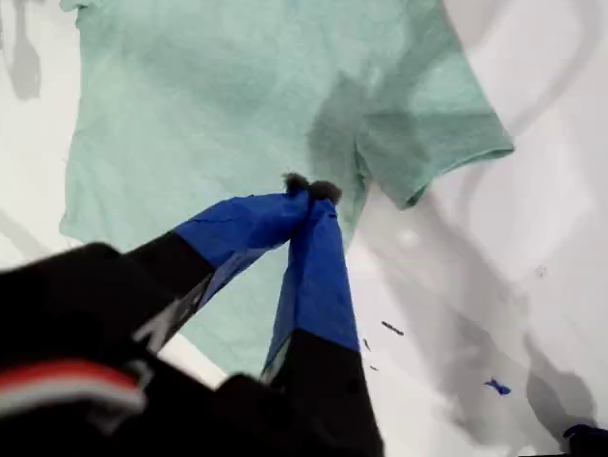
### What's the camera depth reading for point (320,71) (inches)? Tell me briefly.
12.1 in from the camera.

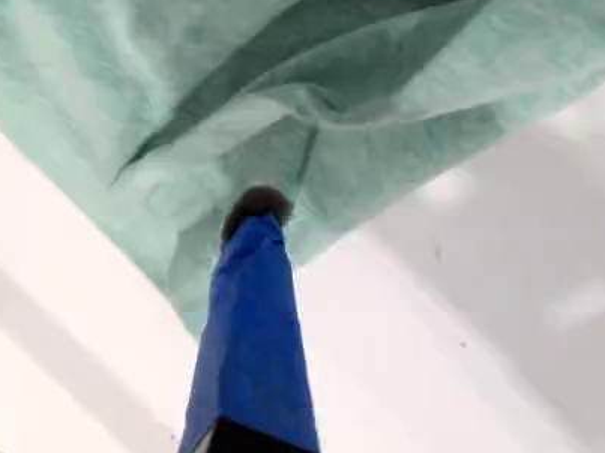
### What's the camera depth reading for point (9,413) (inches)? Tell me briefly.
12.5 in from the camera.

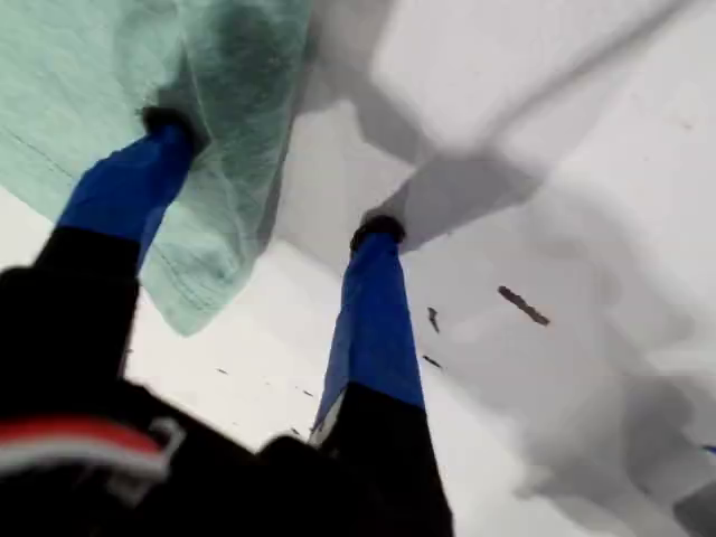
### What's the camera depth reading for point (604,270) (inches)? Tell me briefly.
5.2 in from the camera.

